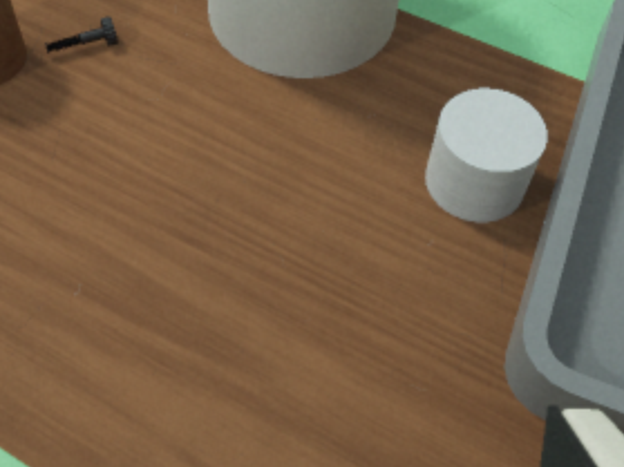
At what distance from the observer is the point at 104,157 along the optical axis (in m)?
0.32

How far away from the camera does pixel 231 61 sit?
1.150 ft

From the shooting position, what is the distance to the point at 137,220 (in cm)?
30.7

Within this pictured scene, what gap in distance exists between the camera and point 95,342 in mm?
281

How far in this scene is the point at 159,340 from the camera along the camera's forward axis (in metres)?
0.28

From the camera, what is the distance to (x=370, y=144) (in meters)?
0.33

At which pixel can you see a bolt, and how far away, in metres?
[88,36], 0.344 metres

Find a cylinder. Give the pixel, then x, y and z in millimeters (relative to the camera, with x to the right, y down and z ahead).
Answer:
[484,155], at (58, -27, 290)

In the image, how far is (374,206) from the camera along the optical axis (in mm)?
315
